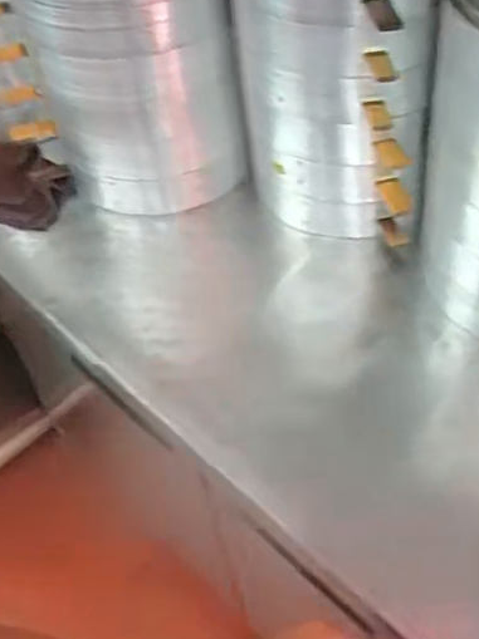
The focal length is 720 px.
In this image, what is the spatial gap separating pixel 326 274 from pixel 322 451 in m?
0.23

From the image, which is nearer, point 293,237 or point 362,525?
point 362,525

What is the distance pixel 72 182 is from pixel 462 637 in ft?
2.44

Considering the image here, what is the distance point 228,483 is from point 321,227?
0.36 m

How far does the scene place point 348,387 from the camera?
2.748ft

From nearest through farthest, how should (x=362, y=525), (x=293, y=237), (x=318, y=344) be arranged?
(x=362, y=525)
(x=318, y=344)
(x=293, y=237)

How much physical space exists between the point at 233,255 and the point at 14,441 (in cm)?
82.2

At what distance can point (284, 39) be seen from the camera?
30.37 inches

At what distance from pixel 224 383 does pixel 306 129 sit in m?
0.32

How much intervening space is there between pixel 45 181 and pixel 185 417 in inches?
17.71

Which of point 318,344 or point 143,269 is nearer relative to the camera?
point 318,344

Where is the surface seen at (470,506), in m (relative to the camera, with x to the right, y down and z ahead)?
(0.237, 0.187, 0.751)

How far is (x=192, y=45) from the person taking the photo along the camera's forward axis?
843 millimetres

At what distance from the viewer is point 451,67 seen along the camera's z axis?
708 millimetres

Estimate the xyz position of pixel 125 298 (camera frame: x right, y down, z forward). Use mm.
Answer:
(-142, -32, 958)

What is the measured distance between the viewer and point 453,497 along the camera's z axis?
760mm

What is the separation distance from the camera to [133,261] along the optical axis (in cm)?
99.7

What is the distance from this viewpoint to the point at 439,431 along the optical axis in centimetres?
79.8

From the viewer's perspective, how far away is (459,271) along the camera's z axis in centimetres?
82.2

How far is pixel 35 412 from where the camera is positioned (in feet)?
5.24

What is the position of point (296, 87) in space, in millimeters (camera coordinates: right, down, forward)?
(65, -274, 818)

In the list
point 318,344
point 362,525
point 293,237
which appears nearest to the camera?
point 362,525

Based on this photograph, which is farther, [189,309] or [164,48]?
[189,309]
